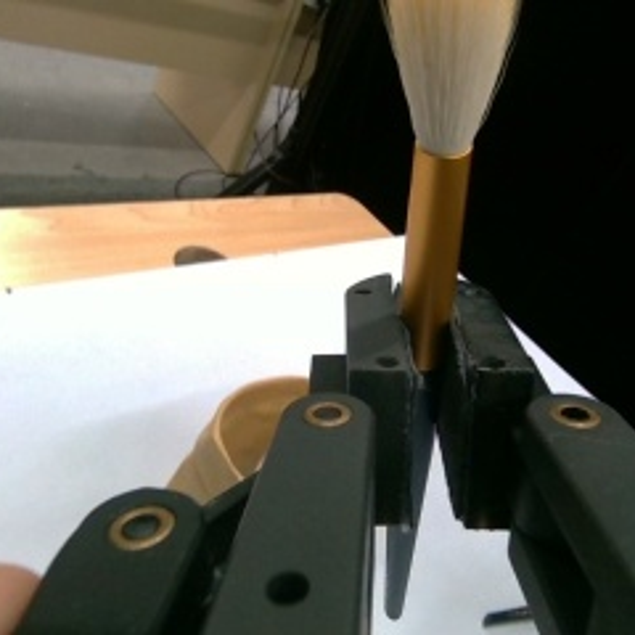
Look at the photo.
The span of the brush handle along its longest direction is 0.034 m.
